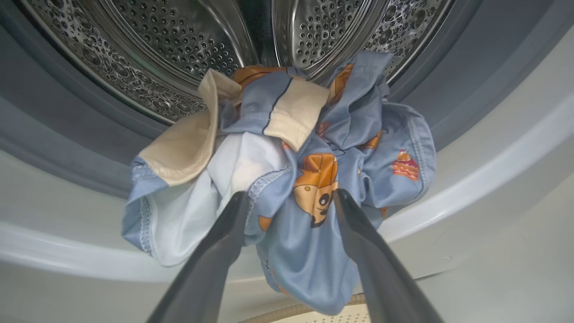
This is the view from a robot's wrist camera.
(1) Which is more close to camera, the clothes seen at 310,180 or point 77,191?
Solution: clothes seen at 310,180
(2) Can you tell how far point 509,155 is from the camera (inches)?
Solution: 6.6
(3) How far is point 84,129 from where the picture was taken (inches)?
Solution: 4.9
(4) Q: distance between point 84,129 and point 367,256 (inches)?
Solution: 6.3
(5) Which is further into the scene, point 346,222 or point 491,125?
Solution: point 491,125
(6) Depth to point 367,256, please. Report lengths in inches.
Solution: 2.8
